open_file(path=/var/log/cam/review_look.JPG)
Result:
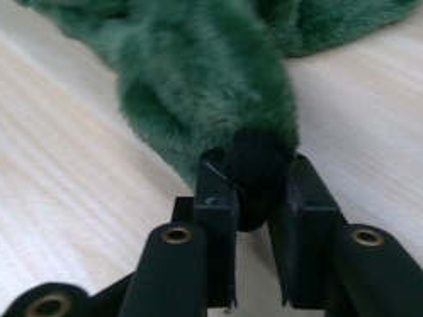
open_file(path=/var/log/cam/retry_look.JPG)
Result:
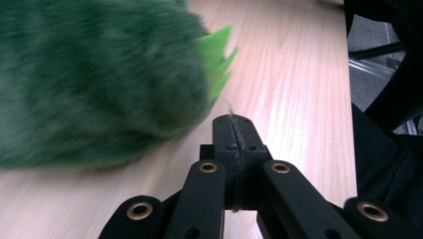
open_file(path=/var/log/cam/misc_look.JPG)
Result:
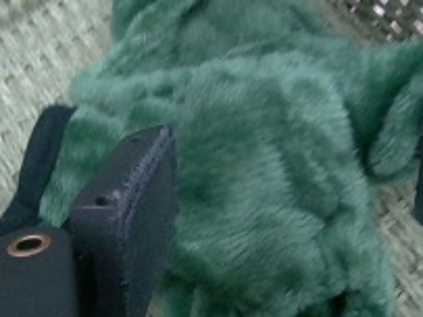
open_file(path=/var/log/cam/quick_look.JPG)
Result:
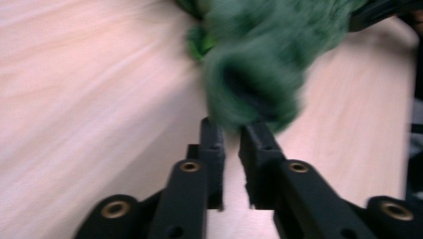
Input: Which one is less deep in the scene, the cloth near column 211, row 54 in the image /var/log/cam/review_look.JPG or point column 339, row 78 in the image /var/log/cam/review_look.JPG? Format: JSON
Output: {"value": "cloth near column 211, row 54 in the image /var/log/cam/review_look.JPG"}
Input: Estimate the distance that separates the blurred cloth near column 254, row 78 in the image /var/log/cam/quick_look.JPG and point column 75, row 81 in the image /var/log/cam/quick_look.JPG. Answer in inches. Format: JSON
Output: {"value_in": 4.2}
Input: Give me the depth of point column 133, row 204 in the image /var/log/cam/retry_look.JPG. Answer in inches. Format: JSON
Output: {"value_in": 2.3}
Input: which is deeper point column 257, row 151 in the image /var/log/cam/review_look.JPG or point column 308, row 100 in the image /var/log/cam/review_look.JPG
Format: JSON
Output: {"value": "point column 308, row 100 in the image /var/log/cam/review_look.JPG"}
